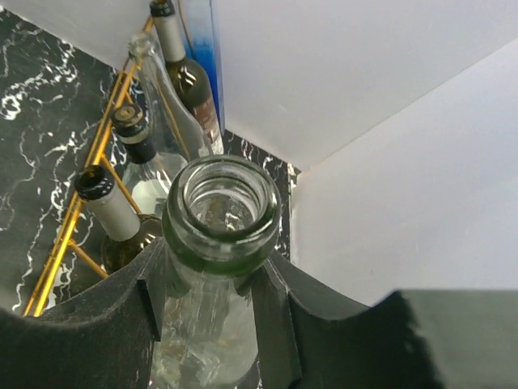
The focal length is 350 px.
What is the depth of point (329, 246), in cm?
66.5
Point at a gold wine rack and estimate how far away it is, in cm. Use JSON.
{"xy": [120, 96], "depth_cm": 34.1}
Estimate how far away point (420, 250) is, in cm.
50.5
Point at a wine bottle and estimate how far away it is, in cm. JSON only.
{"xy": [132, 228], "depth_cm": 29.8}
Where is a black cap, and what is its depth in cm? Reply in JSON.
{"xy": [94, 181], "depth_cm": 25.4}
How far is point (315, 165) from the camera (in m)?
0.815
